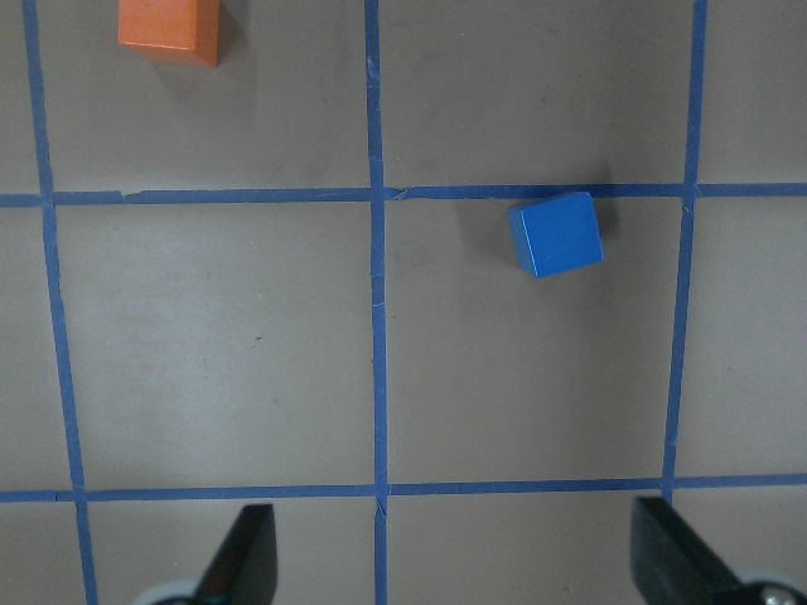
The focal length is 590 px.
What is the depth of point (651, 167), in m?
0.443
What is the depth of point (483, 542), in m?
0.494
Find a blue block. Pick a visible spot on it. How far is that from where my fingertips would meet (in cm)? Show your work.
Where the fingertips would meet: at (449, 513), depth ≈ 16.0 cm
Blue block: at (556, 232), depth ≈ 40.0 cm
Ahead = object depth − fingertip depth = 40.0 − 16.0 = 24.0 cm
Right of the fingertips ≈ 9.1 cm
Down from the fingertips ≈ -10.5 cm
Total distance = √(ahead² + right² + down²) = √(24.0² + 9.1² + (-10.5)²) = 27.7 cm
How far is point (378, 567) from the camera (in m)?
0.496
